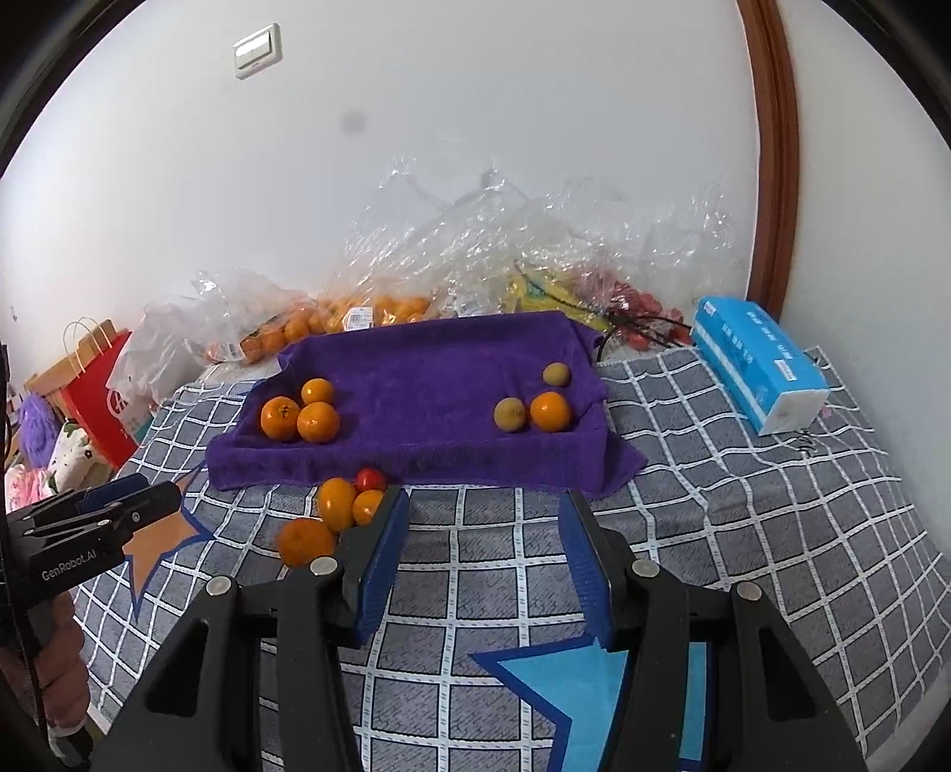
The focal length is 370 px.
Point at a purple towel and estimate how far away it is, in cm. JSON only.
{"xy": [421, 389], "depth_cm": 37.3}
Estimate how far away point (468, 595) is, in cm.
20.3
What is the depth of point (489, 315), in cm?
43.4
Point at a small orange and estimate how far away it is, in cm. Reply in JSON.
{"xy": [550, 411], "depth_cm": 28.9}
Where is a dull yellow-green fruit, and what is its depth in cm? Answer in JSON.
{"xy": [510, 411], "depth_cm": 30.0}
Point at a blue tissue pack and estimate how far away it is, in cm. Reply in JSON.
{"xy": [780, 389], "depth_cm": 23.0}
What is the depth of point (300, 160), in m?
0.416
